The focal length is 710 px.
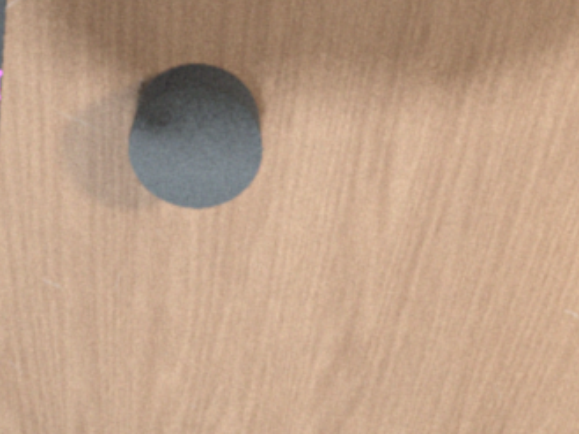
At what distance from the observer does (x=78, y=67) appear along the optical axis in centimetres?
22.9

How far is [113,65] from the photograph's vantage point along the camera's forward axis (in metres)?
0.229

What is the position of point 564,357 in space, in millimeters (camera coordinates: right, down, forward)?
(117, 60, 314)

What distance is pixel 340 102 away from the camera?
0.243m

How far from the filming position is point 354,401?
12.56 inches

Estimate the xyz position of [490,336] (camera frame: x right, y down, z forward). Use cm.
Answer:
(8.3, 5.0, 30.4)

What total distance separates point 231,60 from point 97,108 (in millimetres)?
48

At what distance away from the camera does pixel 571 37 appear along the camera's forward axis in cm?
23.8

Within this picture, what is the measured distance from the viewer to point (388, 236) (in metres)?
0.273

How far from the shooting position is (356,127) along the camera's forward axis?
9.78 inches

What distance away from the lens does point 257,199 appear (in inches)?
10.24
